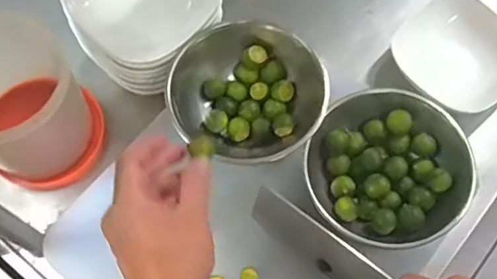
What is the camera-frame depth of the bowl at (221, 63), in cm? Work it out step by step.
Opposite edges: (164, 92), (330, 92)
Actual size across the view ≈ 18.7 cm
Size in the image = 330 - 164 = 166 px
Focal length ≈ 530 px
Depth = focal length * actual size / size in the image = 530 * 18.7 / 166 = 59.7 cm
